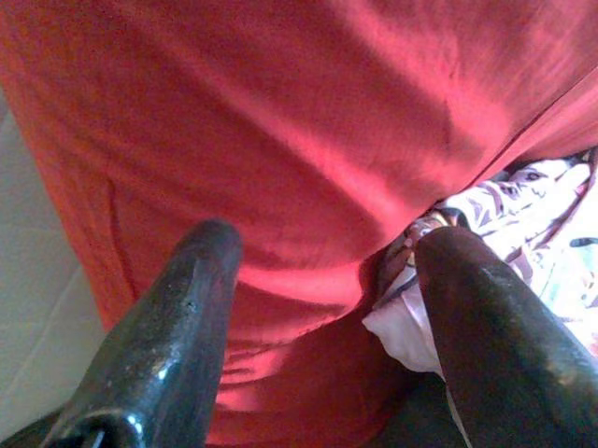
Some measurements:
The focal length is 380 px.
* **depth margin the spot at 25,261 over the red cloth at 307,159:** 18.5 cm
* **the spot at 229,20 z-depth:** 10.3 cm
